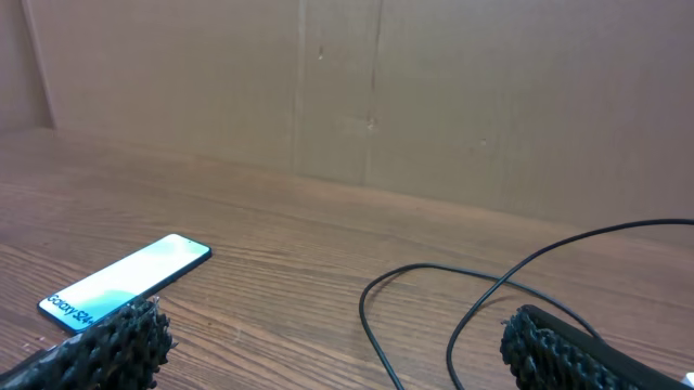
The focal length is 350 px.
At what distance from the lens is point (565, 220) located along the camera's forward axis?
0.555m

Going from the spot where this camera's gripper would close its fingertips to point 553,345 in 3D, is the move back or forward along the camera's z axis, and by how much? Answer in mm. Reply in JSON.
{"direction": "back", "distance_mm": 17}

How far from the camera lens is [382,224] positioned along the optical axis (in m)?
0.528

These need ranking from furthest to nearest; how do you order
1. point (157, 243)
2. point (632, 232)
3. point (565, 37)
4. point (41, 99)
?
point (41, 99) → point (632, 232) → point (565, 37) → point (157, 243)

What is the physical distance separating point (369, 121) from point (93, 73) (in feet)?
2.060

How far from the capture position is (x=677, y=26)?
431mm

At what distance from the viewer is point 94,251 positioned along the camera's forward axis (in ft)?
1.406

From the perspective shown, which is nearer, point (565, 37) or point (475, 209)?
point (565, 37)

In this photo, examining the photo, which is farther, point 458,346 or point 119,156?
point 119,156

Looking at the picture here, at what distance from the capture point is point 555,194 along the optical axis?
546 mm

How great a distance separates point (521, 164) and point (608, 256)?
173 mm

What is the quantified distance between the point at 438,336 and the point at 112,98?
820 mm

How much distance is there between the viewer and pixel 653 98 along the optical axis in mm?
463

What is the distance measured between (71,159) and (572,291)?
0.890 m

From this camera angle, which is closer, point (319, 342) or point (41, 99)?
point (319, 342)

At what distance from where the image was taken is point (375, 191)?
64.1 centimetres

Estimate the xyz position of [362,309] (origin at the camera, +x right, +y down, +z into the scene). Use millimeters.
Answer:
(19, 119, 360)

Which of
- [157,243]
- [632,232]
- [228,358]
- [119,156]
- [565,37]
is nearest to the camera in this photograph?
[228,358]

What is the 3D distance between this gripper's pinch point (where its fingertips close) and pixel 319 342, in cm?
25.1

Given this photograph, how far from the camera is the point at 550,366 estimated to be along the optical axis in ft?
0.264

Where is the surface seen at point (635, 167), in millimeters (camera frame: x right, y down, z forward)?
(418, -37, 498)

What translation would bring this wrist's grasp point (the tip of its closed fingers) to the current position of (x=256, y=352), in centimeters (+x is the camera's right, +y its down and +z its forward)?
(-7.7, 10.6, 21.4)

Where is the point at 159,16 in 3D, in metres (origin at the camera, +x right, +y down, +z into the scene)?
(-0.348, -0.334, 0.659)

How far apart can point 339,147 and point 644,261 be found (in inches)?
18.91

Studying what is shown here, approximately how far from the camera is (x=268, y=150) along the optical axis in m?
0.688

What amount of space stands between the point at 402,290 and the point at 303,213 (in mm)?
215

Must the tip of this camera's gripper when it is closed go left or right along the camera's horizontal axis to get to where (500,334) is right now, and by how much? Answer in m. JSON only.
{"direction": "right", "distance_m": 0.153}
